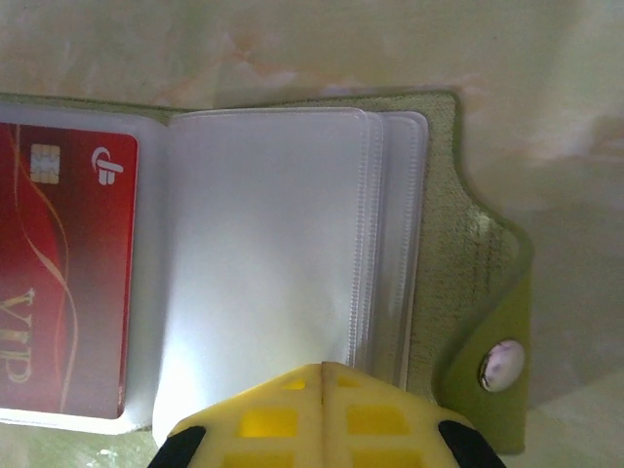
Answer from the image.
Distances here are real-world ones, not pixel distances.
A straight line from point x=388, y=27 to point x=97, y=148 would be 88 millimeters long.
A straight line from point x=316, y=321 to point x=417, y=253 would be 30 millimeters long.
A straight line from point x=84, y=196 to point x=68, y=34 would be 85 millimeters long.
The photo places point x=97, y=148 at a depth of 110 millimeters.
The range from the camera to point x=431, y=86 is 91 millimeters.
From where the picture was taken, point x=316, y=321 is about 97 millimeters away.
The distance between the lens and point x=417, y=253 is 92 millimeters.
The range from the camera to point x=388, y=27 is 95 millimeters.
